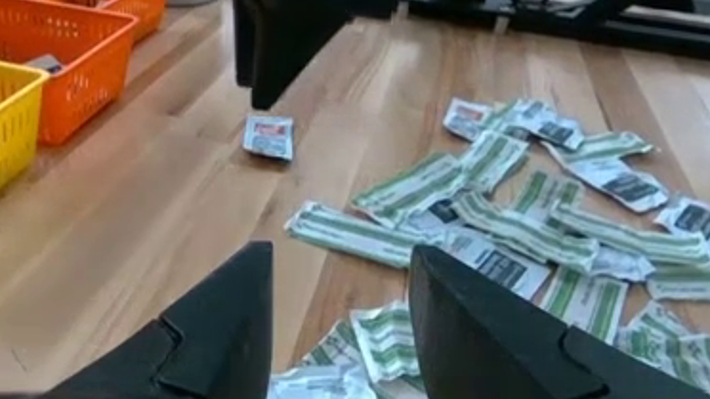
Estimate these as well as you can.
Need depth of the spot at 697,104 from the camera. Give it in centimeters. 58.0
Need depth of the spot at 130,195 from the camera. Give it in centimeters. 35.4
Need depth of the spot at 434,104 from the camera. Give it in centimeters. 51.3
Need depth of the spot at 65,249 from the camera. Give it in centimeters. 30.8
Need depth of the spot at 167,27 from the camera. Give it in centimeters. 58.9
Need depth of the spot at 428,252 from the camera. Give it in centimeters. 10.4
